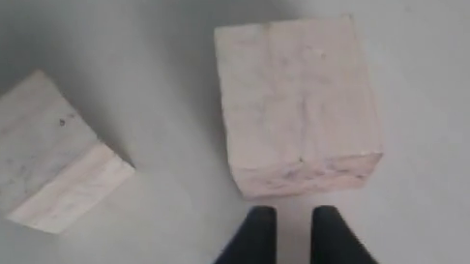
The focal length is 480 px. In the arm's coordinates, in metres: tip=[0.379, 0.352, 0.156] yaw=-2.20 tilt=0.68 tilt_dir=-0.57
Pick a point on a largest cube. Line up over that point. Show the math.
Largest cube: pixel (298, 118)
Where the gripper would land: (301, 255)
Error right in the image ≈ -0.002 m
Error up in the image ≈ 0.062 m
Image right, in the arm's axes = (cos(yaw), sin(yaw)) = (cos(-2.20), sin(-2.20)) = (-0.589, -0.808)
Image up, in the arm's axes = (-sin(yaw), cos(yaw)) = (0.808, -0.589)
Move = error right * image right + error up * image up = -0.002 * (-0.589, -0.808) + 0.062 * (0.808, -0.589) = (0.051, -0.035) m
Target = tip + move = (0.379, 0.352) + (0.051, -0.035) = (0.430, 0.317) m
Length of the move = sqrt(0.051^2 + (-0.035)^2) = 0.062 m
Lined up already (within 0.02 m)? 0.062 >= 0.02, so no
